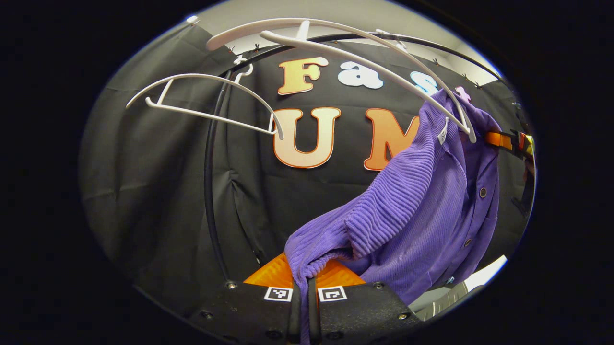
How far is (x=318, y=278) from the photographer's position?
8.2 cm

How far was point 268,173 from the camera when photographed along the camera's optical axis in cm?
74.4

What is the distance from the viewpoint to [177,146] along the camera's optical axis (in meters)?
0.444

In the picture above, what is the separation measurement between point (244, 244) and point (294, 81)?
1024 millimetres

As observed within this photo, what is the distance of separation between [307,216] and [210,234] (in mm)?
539

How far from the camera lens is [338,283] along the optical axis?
74mm

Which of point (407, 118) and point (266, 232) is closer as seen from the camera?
point (407, 118)

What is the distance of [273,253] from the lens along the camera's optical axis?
82.0cm

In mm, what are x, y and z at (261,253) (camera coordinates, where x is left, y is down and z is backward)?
(280, 553, -804)

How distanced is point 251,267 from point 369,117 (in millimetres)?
1106

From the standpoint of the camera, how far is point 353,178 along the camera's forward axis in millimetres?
653

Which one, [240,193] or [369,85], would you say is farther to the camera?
[240,193]

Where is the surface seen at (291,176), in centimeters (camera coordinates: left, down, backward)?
(7.3, 0.6, -71.7)

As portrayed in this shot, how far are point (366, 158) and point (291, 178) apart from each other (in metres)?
0.359

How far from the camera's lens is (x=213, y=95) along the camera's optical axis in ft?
1.929

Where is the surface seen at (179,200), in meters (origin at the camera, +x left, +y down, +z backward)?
(0.518, 0.118, -0.454)

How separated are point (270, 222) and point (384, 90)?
980 millimetres

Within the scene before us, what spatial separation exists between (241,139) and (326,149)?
0.438 metres

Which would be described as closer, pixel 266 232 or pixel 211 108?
pixel 211 108

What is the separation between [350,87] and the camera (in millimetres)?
591

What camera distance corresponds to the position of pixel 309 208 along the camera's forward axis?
728 mm
